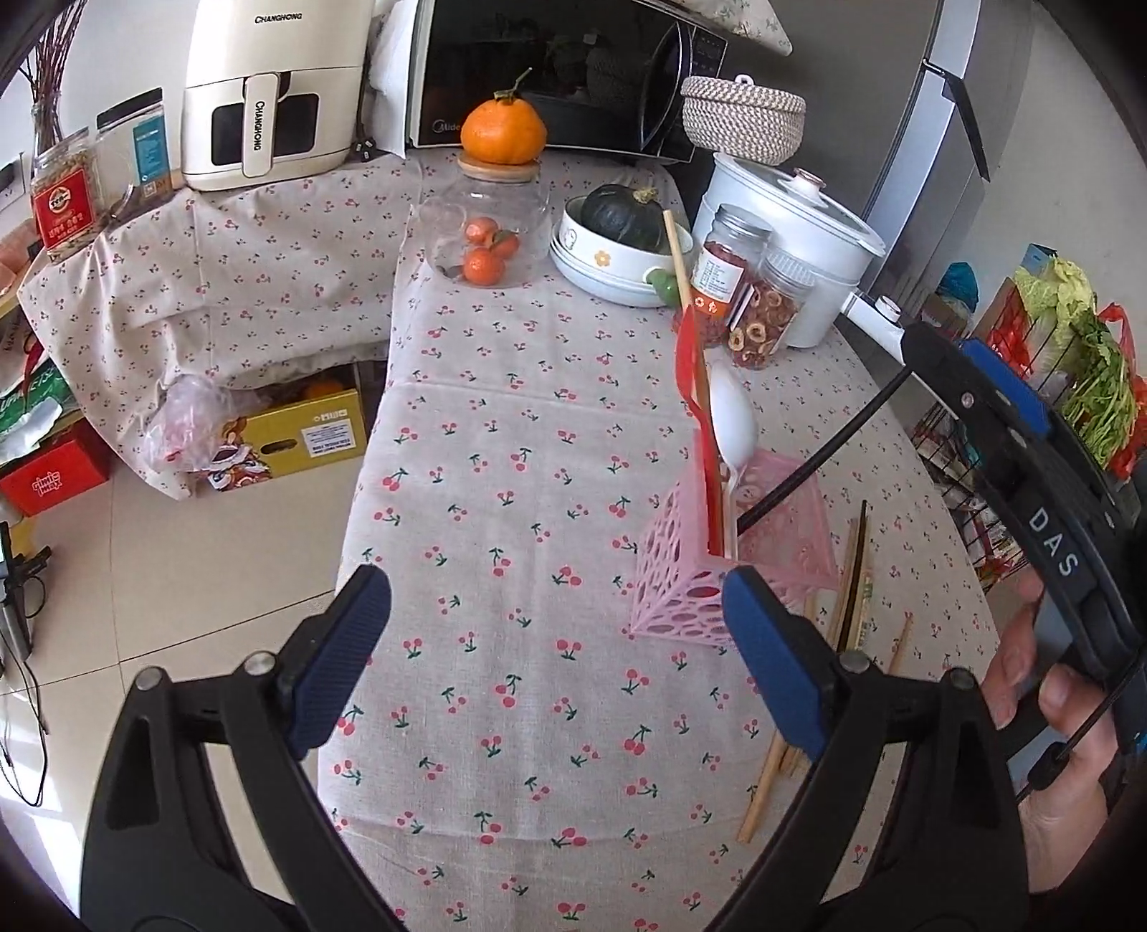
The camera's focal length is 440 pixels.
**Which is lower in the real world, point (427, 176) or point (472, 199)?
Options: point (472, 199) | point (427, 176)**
point (427, 176)

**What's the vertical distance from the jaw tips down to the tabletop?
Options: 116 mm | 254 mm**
116 mm

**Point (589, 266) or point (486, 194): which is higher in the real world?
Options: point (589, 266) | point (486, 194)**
point (486, 194)

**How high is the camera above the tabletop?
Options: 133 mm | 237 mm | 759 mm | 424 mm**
237 mm

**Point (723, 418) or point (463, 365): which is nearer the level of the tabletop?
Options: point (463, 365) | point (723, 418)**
point (463, 365)

